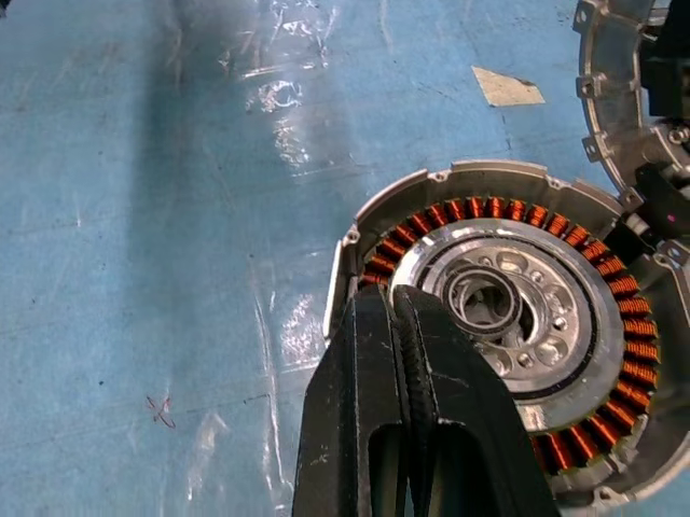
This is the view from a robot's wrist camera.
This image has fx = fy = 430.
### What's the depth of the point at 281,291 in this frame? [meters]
Approximately 0.149 m

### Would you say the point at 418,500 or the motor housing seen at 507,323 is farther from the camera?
The motor housing seen at 507,323

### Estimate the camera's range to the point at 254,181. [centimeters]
Approximately 17.4 cm

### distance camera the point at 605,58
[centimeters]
Approximately 10.8 cm

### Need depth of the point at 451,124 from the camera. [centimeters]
Approximately 18.5 cm

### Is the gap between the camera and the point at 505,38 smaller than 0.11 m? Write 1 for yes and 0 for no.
0

